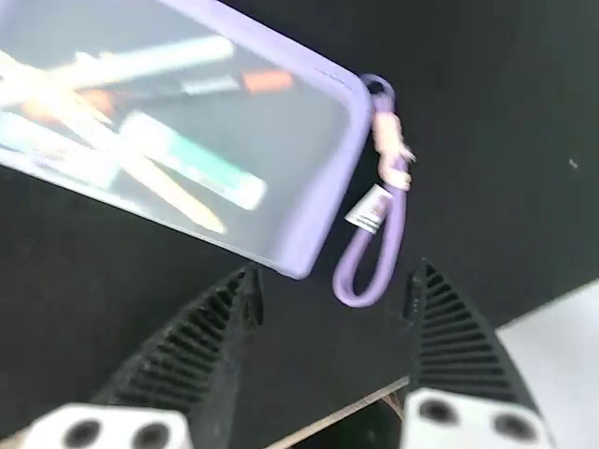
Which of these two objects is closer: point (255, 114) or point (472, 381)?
point (472, 381)

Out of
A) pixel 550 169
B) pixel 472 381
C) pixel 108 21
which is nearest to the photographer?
pixel 472 381

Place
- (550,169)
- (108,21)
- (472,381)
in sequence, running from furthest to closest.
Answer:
(550,169) → (108,21) → (472,381)

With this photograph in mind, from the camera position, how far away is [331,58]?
0.871 ft

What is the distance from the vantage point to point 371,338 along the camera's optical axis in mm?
298

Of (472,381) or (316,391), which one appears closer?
(472,381)

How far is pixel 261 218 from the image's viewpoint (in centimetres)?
26.5

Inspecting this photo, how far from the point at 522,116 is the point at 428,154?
78 mm

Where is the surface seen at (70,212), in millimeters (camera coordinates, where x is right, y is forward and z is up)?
(-124, 238, 4)

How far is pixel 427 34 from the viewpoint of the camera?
278 mm

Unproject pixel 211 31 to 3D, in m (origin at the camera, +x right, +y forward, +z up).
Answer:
(-0.047, 0.242, 0.108)

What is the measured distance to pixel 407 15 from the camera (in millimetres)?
273

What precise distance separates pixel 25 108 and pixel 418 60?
236 millimetres

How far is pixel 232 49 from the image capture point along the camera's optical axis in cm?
24.7

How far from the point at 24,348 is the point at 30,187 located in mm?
94

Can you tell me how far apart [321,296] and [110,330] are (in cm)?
13.2

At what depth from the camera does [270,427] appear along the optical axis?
0.955 ft

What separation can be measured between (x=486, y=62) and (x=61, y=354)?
33.0 cm

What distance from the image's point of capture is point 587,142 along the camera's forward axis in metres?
0.321

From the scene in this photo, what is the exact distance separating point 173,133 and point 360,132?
0.378 feet

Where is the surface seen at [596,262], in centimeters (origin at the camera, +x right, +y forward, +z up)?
(24.2, 34.0, -3.4)

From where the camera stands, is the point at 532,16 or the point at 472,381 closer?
the point at 472,381

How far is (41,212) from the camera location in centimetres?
23.5
